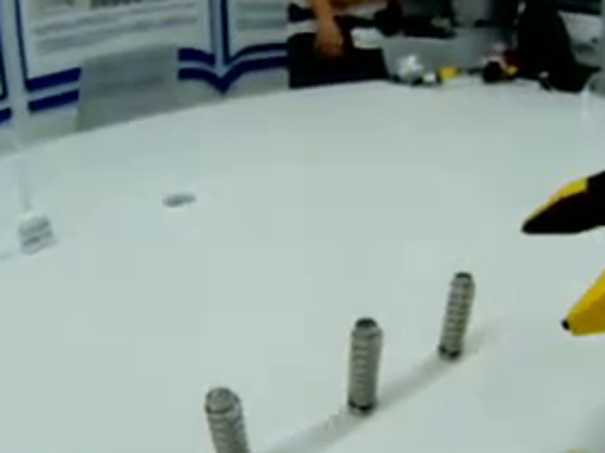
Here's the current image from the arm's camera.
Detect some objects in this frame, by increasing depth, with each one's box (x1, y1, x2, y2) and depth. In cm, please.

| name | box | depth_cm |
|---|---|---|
| silver metal spring | [347, 319, 384, 414] | 21.9 |
| silver metal spring | [438, 273, 475, 360] | 26.5 |
| small white object | [17, 212, 56, 254] | 40.5 |
| gray mesh chair | [78, 46, 180, 130] | 159.6 |

